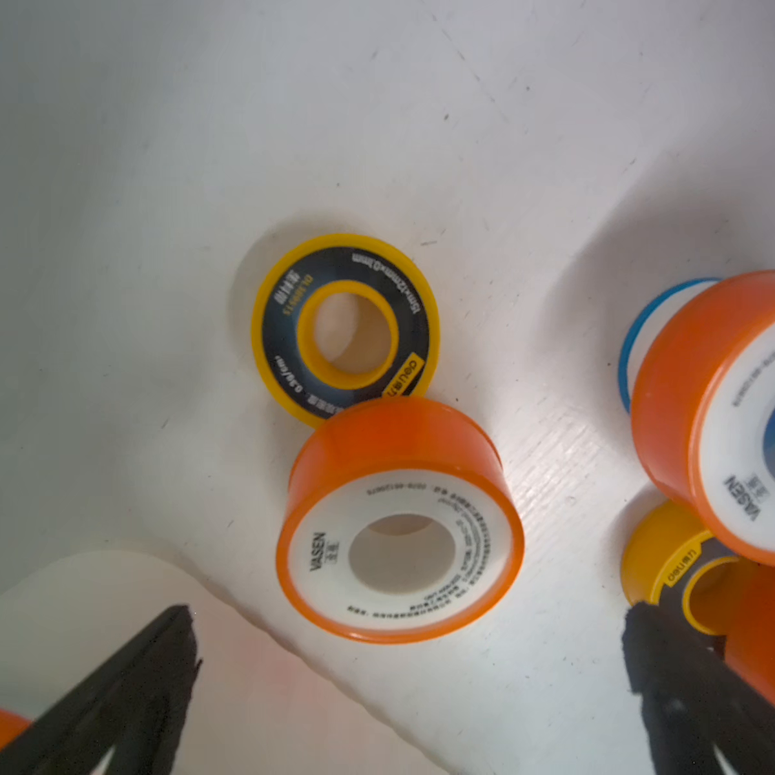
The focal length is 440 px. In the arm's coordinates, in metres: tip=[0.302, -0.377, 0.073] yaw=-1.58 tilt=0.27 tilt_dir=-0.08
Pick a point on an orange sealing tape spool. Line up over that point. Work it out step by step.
Orange sealing tape spool: pixel (386, 577)
Spot straight below the gripper: (422, 529)
Gap right in the image ~ -0.011 m
Gap up in the image ~ -0.012 m
Image right, in the arm's axes = (cos(yaw), sin(yaw)) = (cos(-1.58), sin(-1.58)) = (-0.009, -1.000)
Image up, in the arm's axes = (-sin(yaw), cos(yaw)) = (1.000, -0.009)
Move = gap right * image right + gap up * image up = -0.011 * (-0.009, -1.000) + (-0.012) * (1.000, -0.009) = (-0.012, 0.011) m
New position = tip + move = (0.302, -0.377) + (-0.012, 0.011) = (0.290, -0.366) m
Distance to move = sqrt((-0.012)**2 + 0.011**2) = 0.016 m
Lined up already (within 0.02 m)? 0.016 < 0.02, so yes
